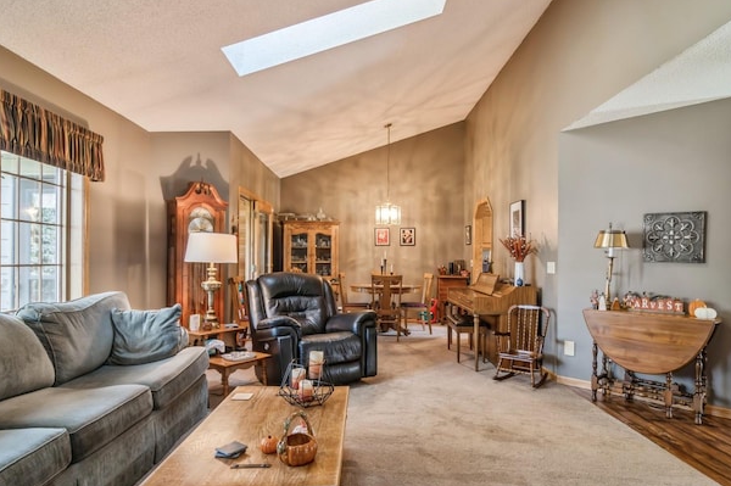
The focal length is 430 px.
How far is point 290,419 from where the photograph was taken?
1659 millimetres

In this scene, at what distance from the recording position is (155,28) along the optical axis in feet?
9.30

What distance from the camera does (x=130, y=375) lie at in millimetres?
2541

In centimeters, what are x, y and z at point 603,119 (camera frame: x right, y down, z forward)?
(210, -108, 372)

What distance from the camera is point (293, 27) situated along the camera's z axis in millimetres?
3616

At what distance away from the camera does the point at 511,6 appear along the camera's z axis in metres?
4.11

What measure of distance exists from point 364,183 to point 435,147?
1.48 m

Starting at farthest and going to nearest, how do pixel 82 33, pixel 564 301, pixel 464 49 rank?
pixel 464 49, pixel 564 301, pixel 82 33

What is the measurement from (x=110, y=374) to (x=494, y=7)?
4.27 metres

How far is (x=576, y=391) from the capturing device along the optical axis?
371 centimetres

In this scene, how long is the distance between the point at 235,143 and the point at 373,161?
3.36 metres

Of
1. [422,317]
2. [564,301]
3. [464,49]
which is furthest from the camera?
[422,317]

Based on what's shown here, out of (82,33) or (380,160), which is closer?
(82,33)

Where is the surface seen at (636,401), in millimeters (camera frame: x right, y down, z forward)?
(2228, 1300, 3457)

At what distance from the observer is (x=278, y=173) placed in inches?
298

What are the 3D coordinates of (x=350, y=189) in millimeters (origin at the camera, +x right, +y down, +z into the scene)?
(-280, -1002, 8001)

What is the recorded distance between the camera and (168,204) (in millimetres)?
4729

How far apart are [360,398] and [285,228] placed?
14.9 feet

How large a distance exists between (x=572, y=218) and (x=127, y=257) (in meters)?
4.33

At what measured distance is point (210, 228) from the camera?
467 centimetres

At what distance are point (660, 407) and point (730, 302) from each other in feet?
3.14

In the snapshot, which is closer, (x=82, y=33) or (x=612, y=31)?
(x=82, y=33)

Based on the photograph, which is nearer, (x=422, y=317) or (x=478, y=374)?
(x=478, y=374)
